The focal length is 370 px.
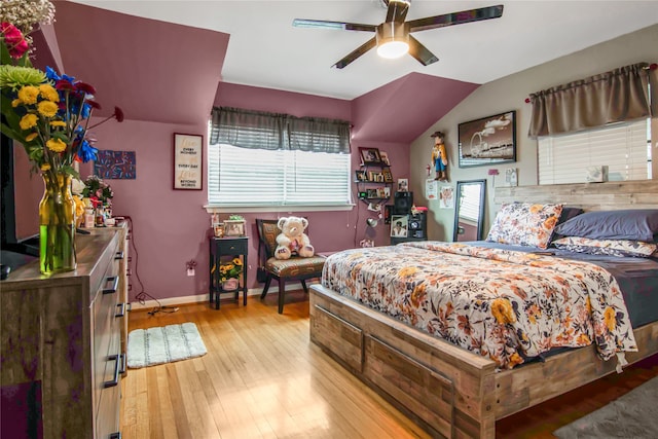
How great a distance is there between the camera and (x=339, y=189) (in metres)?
5.06

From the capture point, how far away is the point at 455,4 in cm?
263

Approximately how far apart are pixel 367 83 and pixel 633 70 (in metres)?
2.49

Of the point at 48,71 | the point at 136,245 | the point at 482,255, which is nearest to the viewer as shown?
the point at 48,71

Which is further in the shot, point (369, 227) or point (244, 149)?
point (369, 227)

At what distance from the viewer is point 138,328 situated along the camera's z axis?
3342mm

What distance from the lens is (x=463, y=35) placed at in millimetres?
3123

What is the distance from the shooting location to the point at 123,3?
2543 millimetres

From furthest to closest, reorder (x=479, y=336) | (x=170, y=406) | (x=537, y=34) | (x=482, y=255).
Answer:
(x=537, y=34) > (x=482, y=255) > (x=170, y=406) > (x=479, y=336)

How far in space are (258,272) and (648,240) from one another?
145 inches

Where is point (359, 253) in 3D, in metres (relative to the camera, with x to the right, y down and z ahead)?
(0.23, 0.26, 2.84)

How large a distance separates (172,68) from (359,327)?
2.73m

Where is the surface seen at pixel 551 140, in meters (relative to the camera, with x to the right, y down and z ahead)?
(2.27, -0.81, 3.76)

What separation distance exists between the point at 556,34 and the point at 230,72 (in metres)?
3.11

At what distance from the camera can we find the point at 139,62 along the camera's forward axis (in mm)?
3129

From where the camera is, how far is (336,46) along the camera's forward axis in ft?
10.9

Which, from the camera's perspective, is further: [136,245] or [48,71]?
[136,245]

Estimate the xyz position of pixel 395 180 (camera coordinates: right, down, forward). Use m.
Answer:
(0.97, -0.57, 5.42)

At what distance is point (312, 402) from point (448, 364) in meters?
0.88

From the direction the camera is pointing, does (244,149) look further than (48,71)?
Yes

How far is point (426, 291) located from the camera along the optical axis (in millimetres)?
1946

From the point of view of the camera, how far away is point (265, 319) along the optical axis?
364 centimetres

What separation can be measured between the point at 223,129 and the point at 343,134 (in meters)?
1.58
